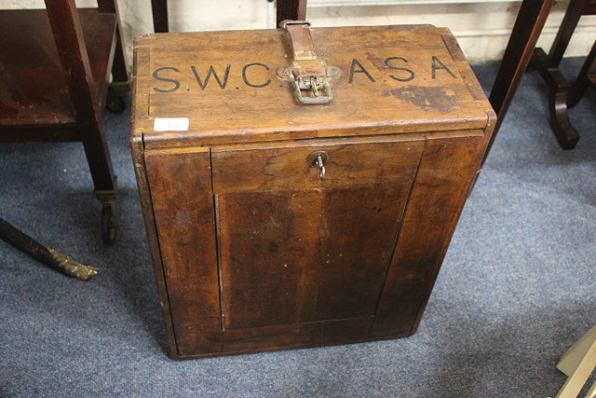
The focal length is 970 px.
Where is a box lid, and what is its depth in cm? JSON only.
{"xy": [269, 103], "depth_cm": 121.9}
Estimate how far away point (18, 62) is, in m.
1.551
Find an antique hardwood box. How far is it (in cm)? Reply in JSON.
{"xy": [302, 179], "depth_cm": 123.0}
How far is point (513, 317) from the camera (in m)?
1.604
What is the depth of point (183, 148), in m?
1.177
